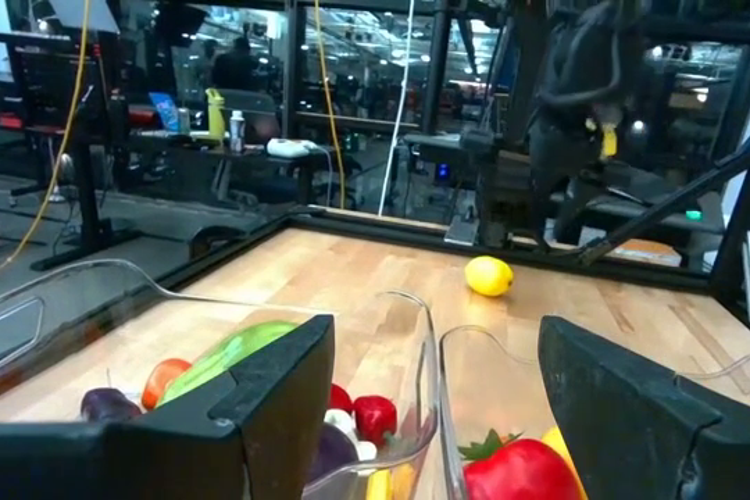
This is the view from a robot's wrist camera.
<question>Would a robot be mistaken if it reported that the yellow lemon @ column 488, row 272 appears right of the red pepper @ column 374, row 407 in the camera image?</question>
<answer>no</answer>
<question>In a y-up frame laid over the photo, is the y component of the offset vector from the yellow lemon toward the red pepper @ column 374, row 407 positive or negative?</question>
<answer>negative</answer>
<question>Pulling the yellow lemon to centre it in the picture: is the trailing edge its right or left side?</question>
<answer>right</answer>
